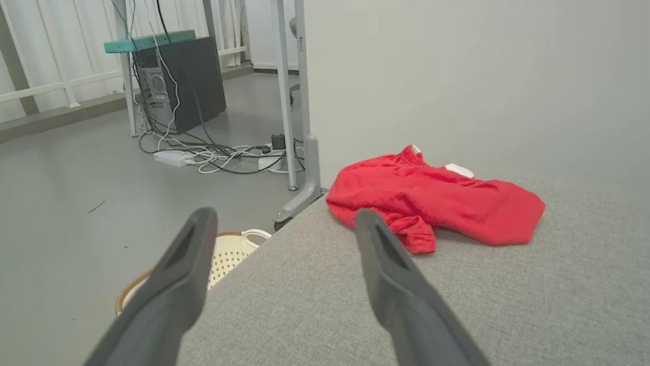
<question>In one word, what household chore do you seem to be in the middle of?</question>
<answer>laundry</answer>
<question>Where along the depth axis is pixel (x=121, y=159), counting from the camera? Reply in plain English.</question>
<answer>By my estimate, pixel (x=121, y=159) is 66.8 inches from the camera.</answer>
<question>Need depth of the garment seen at (x=437, y=198) from the camera. Reply in plain English.</question>
<answer>The garment seen at (x=437, y=198) is at a depth of 14.2 inches.</answer>
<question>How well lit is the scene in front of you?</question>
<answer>The scene is brightly and evenly lit.</answer>
<question>Please compute the straight-line distance between pixel (x=121, y=159) and the garment seen at (x=437, y=198). Reply in plain English.</question>
<answer>The distance from pixel (x=121, y=159) to the garment seen at (x=437, y=198) is 68.4 inches.</answer>
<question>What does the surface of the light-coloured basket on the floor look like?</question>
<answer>dotted with small holes</answer>
